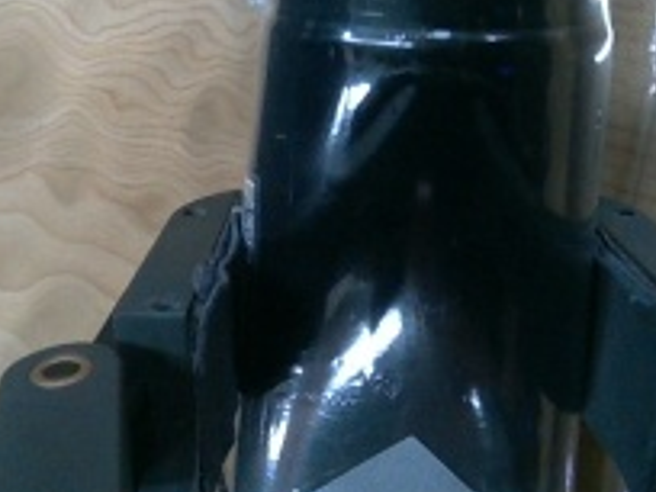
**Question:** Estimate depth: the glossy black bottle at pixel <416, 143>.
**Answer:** 2.9 inches.

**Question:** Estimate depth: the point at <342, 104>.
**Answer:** 2.9 inches.

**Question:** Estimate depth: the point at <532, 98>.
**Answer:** 2.9 inches.

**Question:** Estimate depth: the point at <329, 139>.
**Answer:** 3.0 inches.

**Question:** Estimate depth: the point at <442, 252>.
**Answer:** 3.0 inches.

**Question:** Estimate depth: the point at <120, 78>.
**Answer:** 6.3 inches.

